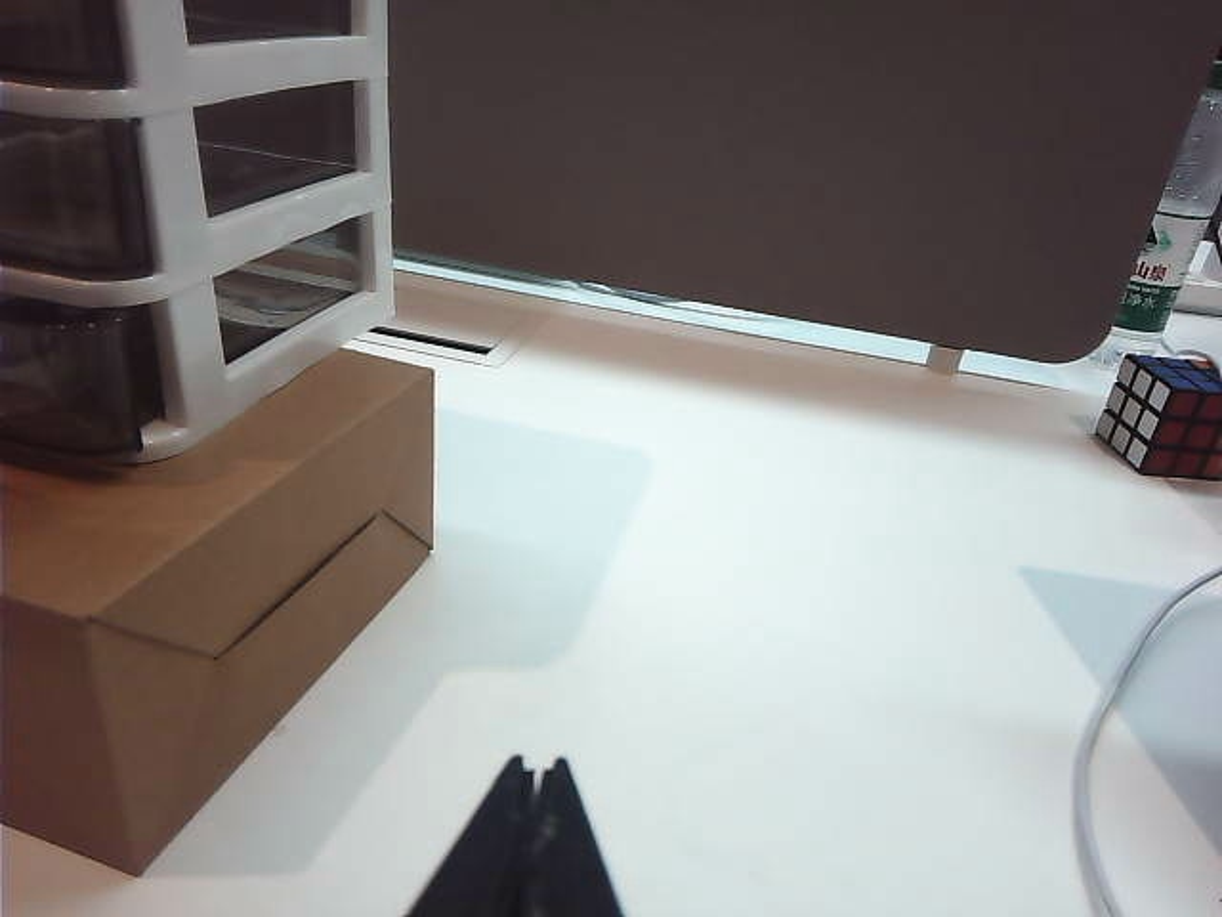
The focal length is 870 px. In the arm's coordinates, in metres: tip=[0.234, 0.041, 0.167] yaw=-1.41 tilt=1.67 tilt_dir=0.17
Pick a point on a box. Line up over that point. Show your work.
Box: pixel (191, 574)
Going straight down, the gripper lands: below the image
Gap right in the image ≈ -0.101 m
Gap up in the image ≈ 0.125 m
Image right, in the arm's axes = (cos(yaw), sin(yaw)) = (cos(-1.41), sin(-1.41)) = (0.160, -0.987)
Image up, in the arm's axes = (-sin(yaw), cos(yaw)) = (0.987, 0.160)
Move = gap right · image right + gap up · image up = -0.101 · (0.160, -0.987) + 0.125 · (0.987, 0.160) = (0.107, 0.120) m
Goal = tip + move = (0.234, 0.041) + (0.107, 0.120) = (0.341, 0.161) m
Distance to move = √(0.107² + 0.120²) = 0.161 m
Lined up to begin with (within 0.02 m)? 0.161 ≥ 0.02, so no
